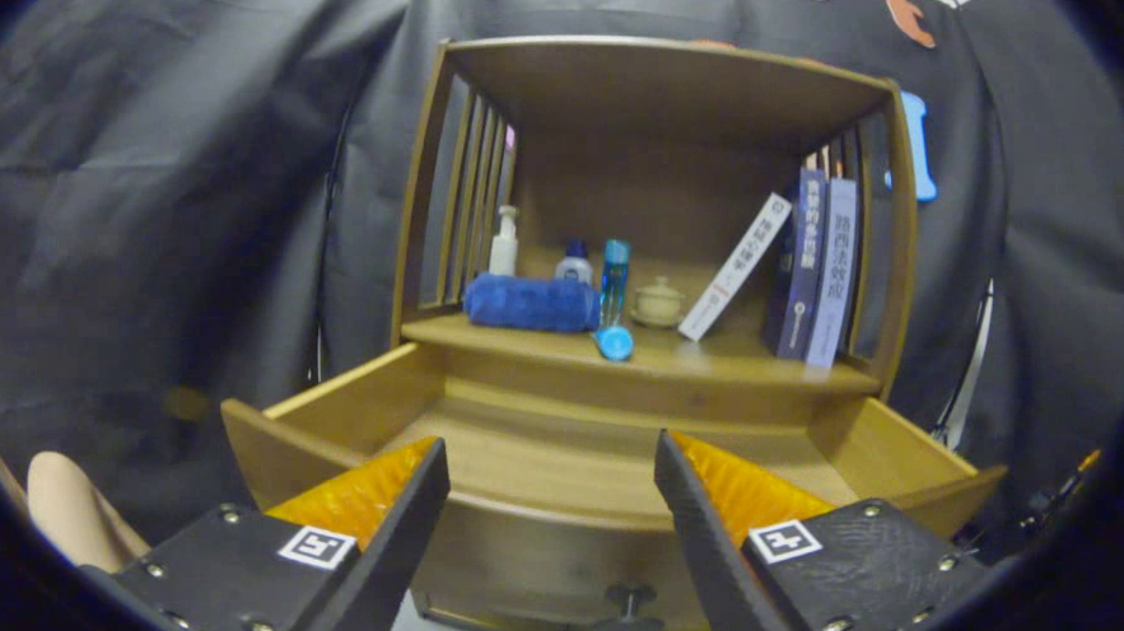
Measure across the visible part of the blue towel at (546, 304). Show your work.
Physical size ~ 16.3 cm
Opposite edges: (465, 298), (598, 308)
Size in the image = sqrt((598 - 465)**2 + (308 - 298)**2) = 133 px
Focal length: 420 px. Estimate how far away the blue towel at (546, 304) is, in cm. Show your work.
Distance = focal length * physical size / size in the image = 420 * 16.3 / 133 = 51.5 cm
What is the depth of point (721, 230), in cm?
68.6
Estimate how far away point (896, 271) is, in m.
0.33
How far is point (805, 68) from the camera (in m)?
0.34
